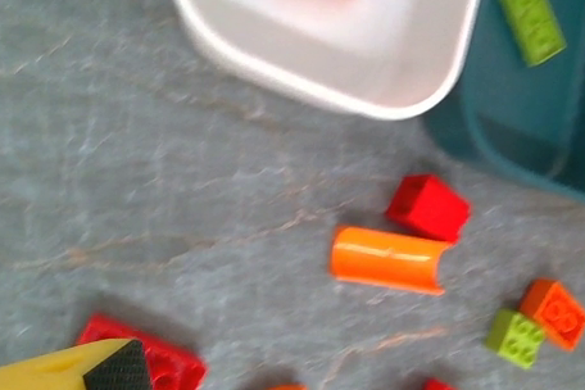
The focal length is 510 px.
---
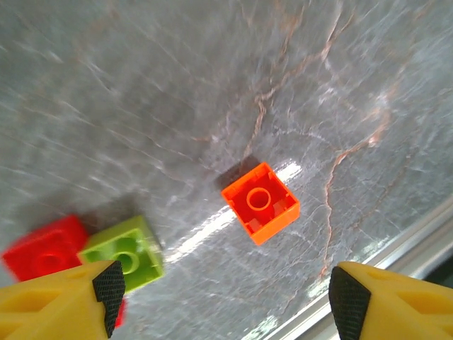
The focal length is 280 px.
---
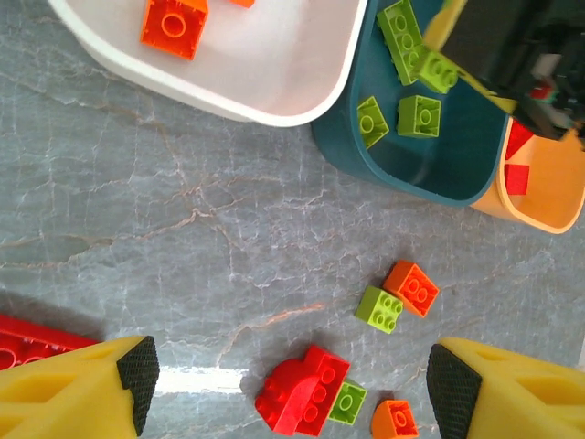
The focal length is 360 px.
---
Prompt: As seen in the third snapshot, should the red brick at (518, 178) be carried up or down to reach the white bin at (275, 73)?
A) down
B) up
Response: B)

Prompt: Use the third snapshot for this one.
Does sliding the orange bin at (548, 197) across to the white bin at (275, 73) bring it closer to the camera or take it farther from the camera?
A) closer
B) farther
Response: A)

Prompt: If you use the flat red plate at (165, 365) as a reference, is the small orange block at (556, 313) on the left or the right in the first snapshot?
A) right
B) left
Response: A)

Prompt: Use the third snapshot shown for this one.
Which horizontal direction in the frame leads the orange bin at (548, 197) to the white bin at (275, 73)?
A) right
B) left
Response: B)

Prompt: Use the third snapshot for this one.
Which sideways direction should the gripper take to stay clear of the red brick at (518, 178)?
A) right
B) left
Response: B)

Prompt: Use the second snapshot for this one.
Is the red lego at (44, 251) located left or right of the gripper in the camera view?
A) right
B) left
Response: B)

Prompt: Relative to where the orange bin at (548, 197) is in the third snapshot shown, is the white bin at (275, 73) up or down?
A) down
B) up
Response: B)

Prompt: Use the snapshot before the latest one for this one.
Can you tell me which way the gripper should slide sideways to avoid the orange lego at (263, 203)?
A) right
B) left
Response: B)

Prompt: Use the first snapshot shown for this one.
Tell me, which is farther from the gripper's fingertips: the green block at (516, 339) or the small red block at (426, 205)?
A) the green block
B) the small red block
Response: A)

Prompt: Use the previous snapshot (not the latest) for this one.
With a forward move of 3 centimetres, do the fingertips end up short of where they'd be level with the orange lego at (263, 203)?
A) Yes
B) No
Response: A)

